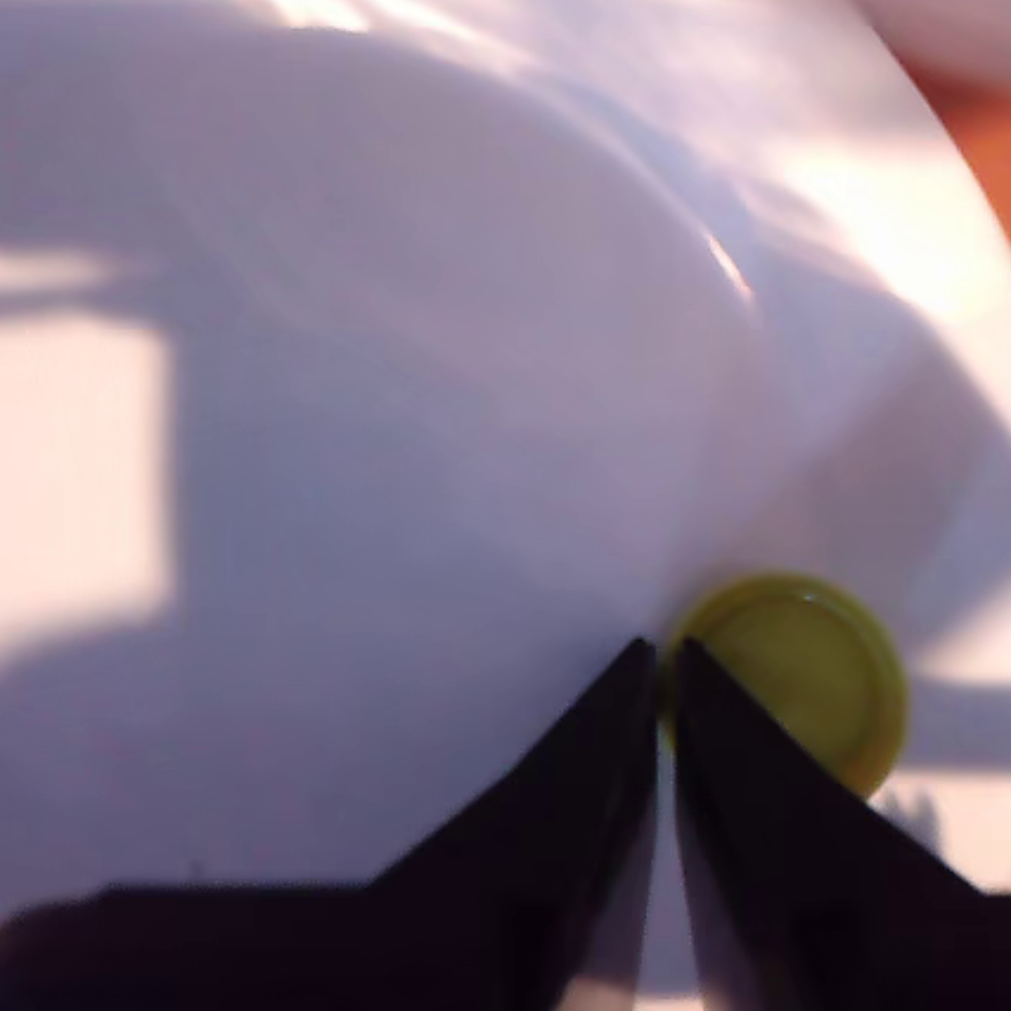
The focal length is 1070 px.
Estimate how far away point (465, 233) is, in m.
0.14
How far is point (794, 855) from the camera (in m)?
0.08
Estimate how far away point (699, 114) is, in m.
0.14
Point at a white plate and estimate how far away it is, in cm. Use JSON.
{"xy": [344, 377], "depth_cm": 13.2}
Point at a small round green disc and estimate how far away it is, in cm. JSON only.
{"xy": [791, 638], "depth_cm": 13.8}
